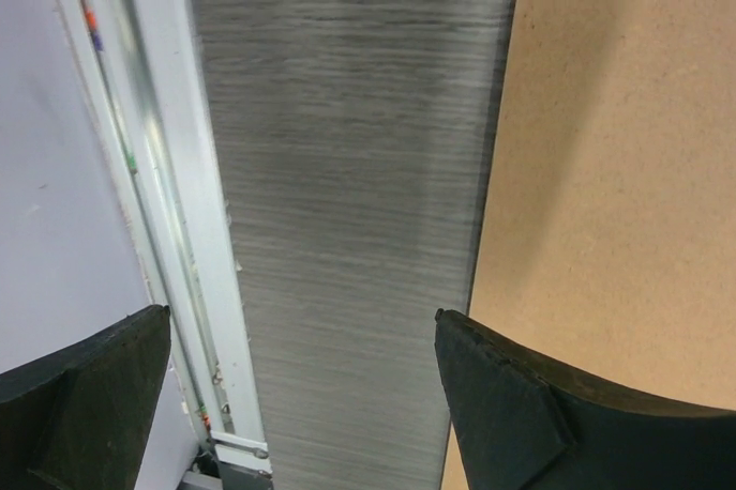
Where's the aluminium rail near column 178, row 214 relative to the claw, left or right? Left.
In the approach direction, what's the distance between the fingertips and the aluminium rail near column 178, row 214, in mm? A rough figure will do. 69 millimeters.
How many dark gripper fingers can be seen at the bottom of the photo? Two
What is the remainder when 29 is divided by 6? 5
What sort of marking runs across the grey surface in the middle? Fine streaks, like wood grain
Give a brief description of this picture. Dark gripper fingers reach in over a streaky grey surface, with a plain brown board on the right and pale metal rails beside a whitish panel on the left.
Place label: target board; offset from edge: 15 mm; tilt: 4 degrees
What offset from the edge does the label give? 15 mm
